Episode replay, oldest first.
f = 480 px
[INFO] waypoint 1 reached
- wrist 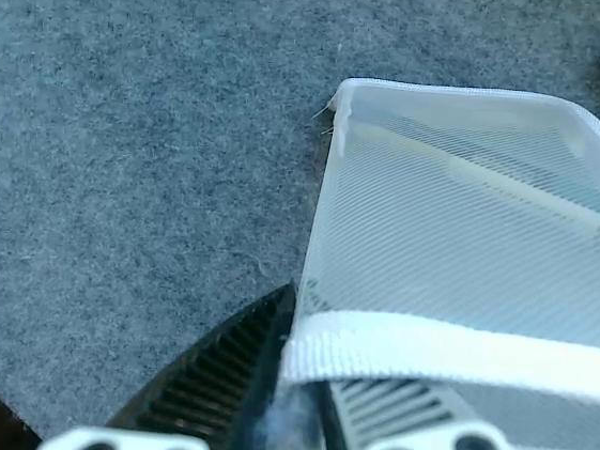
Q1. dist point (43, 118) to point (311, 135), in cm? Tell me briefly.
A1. It's about 15.2 cm.

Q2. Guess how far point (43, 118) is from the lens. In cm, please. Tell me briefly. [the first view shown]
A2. Looks like 27.8 cm.

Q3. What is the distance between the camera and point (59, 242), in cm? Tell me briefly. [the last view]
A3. About 26.7 cm from the camera.

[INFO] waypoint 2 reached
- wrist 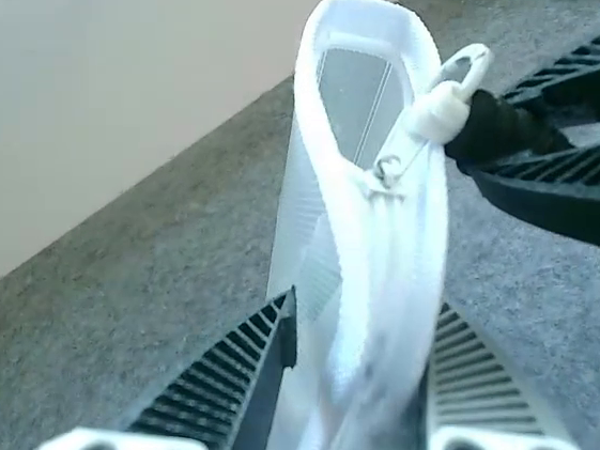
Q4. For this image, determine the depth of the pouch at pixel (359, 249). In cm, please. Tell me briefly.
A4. Depth: 10.0 cm.

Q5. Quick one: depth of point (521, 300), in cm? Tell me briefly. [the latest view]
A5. It's 30.2 cm away.

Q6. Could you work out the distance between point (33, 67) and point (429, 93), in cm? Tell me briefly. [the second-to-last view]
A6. ~22.7 cm

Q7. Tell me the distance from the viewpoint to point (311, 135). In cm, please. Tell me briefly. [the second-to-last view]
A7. I'd say 27.3 cm.

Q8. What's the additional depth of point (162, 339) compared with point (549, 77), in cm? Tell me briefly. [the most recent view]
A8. It's 25.7 cm farther away.

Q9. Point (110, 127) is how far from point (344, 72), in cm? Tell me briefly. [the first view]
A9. About 13.6 cm.

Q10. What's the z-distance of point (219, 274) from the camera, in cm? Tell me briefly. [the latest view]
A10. It's about 40.0 cm away.

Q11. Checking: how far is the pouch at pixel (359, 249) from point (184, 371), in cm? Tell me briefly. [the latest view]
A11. They're about 4.3 cm apart.

